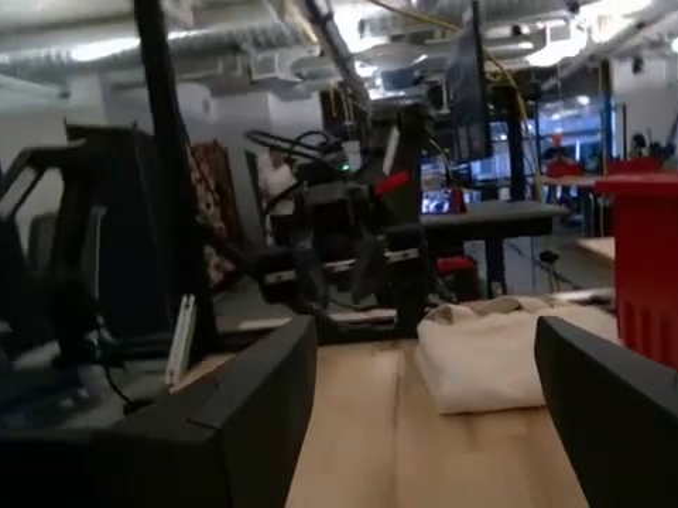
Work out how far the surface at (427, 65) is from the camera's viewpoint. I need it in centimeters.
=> I'd say 543.2 cm.
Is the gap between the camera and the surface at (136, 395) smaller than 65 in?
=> Yes
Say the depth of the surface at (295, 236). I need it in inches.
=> I'd estimate 20.4 in.
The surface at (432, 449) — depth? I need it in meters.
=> Depth: 0.447 m.
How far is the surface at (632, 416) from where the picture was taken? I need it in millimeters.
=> I'd estimate 67 mm.
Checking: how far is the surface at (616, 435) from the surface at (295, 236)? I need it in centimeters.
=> Around 45.8 cm.
